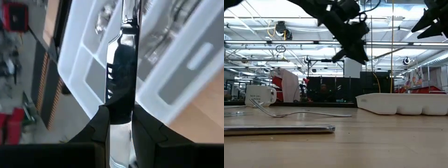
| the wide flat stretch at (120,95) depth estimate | 9.6cm |
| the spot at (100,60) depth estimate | 29.9cm |
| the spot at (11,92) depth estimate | 464.2cm |
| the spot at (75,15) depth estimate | 33.9cm |
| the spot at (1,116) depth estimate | 295.2cm |
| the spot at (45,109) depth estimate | 295.4cm |
